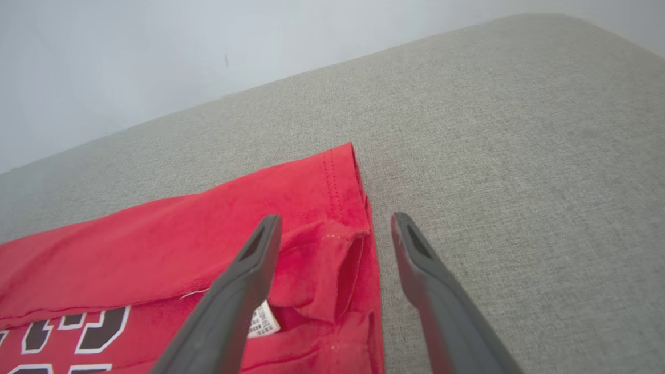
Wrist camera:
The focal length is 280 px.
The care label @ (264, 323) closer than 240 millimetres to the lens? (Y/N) Y
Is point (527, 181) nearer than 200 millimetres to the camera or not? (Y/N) Y
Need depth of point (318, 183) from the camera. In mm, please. 166 millimetres from the camera.
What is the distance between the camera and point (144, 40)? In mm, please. The depth is 470 millimetres.
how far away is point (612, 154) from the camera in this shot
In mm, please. About 145 millimetres.
